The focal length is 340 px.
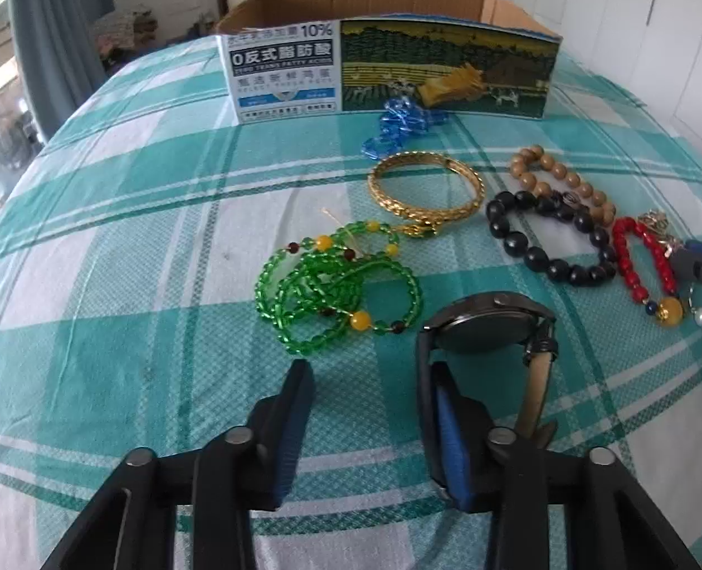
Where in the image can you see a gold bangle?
(427, 193)

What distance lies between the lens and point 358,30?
192 mm

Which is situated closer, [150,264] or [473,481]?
[473,481]

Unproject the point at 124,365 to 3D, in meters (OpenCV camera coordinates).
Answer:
(-0.103, 0.037, 0.128)

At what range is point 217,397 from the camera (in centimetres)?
12.2

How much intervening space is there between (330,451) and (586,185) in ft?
0.725

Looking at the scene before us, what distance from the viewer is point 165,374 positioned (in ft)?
0.417

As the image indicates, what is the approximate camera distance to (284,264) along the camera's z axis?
0.159m

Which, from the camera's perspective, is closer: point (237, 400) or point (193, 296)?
point (237, 400)

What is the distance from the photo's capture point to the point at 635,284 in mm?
140

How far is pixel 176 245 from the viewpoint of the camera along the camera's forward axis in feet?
0.559

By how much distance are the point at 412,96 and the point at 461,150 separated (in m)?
0.067

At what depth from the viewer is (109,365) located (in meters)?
0.128

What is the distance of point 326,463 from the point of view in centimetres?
10.8

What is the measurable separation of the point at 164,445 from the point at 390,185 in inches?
6.88

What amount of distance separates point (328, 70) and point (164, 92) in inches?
9.63

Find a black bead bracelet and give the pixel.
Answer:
(550, 237)

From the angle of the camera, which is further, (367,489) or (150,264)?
(150,264)

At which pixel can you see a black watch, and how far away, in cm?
[488,327], 10.8 cm

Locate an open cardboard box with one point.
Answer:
(388, 65)

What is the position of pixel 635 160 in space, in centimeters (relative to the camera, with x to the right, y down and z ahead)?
(27.2, -12.1, 23.0)
